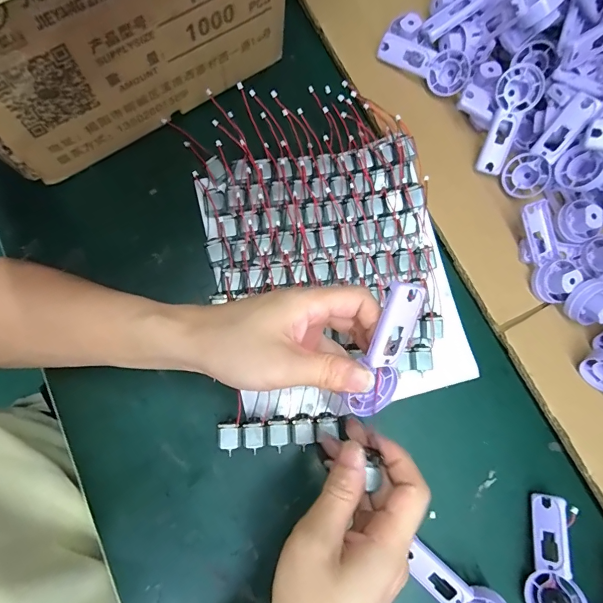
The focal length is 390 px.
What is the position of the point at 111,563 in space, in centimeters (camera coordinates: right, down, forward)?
(-14.7, 20.4, 30.4)

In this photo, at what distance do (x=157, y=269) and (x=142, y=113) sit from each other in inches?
5.60

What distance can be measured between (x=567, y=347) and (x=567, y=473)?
0.110 metres

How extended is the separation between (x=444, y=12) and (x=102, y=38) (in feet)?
1.065

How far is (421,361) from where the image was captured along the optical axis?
34.2cm

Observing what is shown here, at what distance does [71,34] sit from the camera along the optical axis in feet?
0.851

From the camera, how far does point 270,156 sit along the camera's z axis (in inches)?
14.64

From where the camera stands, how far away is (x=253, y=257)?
347 millimetres

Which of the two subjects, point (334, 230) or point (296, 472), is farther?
point (334, 230)

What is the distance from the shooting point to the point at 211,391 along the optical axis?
33.1 centimetres

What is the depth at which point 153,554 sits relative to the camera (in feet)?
1.007

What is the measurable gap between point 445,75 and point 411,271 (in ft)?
0.709

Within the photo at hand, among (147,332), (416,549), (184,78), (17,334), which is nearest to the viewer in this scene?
(147,332)

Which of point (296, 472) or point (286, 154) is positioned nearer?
point (296, 472)

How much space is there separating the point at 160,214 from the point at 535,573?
1.451ft

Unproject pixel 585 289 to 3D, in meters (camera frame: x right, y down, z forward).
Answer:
(0.242, -0.011, 0.334)

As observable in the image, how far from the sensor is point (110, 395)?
318mm

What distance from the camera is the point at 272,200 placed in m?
0.361

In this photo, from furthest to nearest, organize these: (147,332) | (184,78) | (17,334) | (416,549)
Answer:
(184,78), (416,549), (17,334), (147,332)

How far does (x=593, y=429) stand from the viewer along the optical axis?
0.334 m

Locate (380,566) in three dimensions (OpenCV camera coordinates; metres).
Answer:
(0.043, 0.143, 0.211)

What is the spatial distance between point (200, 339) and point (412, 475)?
6.07 inches
